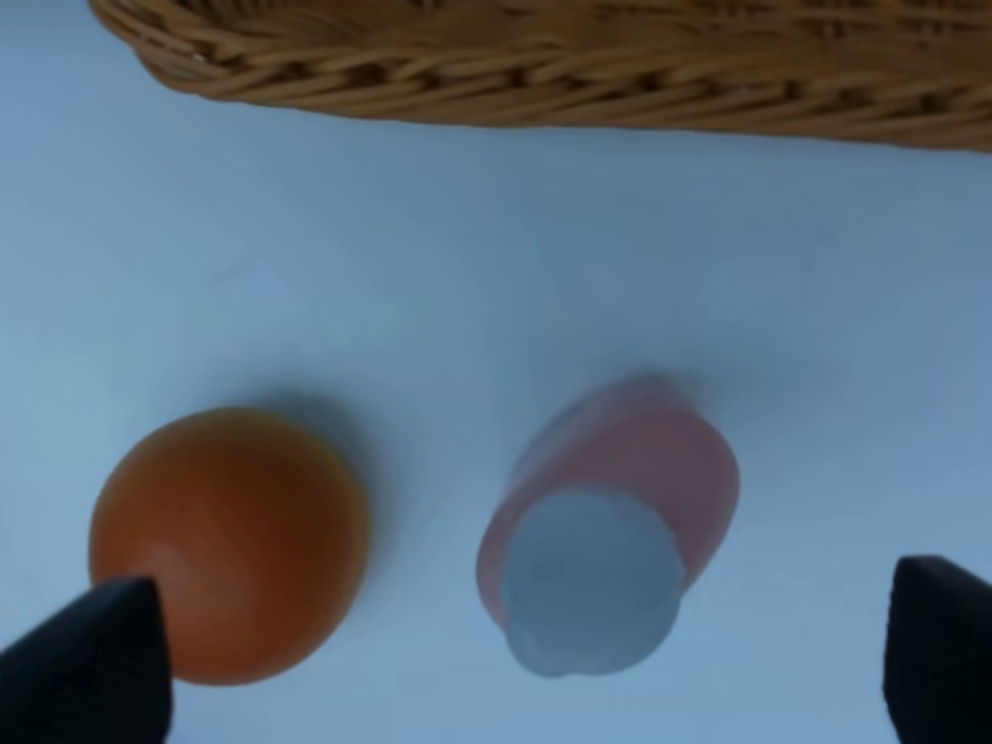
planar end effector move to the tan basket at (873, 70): right by 7.2cm; up by 5.9cm
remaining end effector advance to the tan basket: 9.9cm
